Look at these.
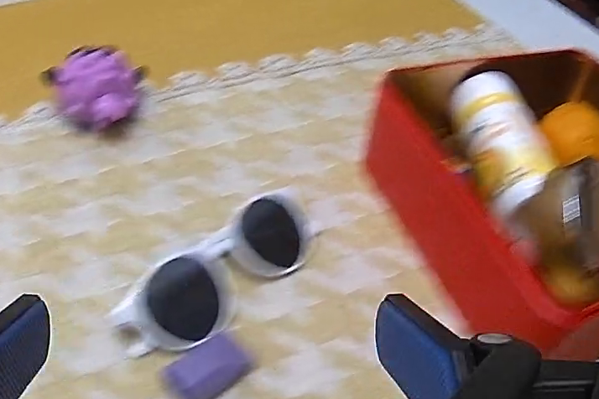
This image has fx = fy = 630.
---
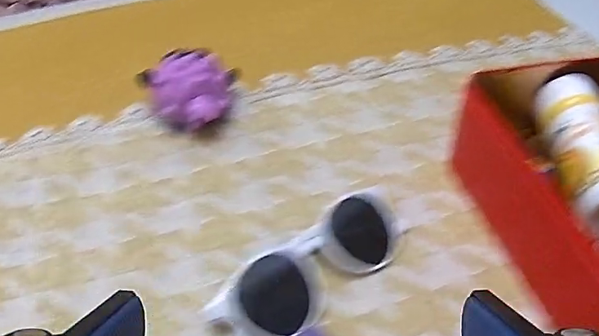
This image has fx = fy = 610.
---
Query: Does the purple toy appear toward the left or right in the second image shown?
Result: left
